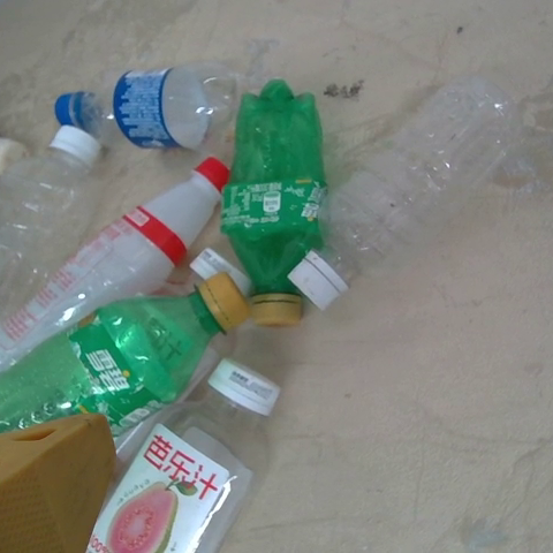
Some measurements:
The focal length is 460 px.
Query: Would turning the camera right swing it toward or away from the guava-labelled bottle at 182,492?
Result: Away from
Query: If the image is revealed gradually from the bottom up, which of the yellow cap at 224,298 or the guava-labelled bottle at 182,492 appears first?
Result: The guava-labelled bottle
Query: If this photo were printed as a transparency, would the red-and-white bottle at 134,254 appear on the left or right when viewed face-down?
Result: Right
Query: If the photo is trimmed a little at a time from the bottom, which of the red-and-white bottle at 134,254 or the guava-labelled bottle at 182,492 gets cut off first?
Result: The guava-labelled bottle
Query: Were the yellow cap at 224,298 swapped with the red-and-white bottle at 134,254, would the yellow cap at 224,298 move toward the right side of the frame?
Result: No
Query: If pixels are streamed from the bottom row upward, does the red-and-white bottle at 134,254 arrive before the green bottle at 126,362?
Result: No
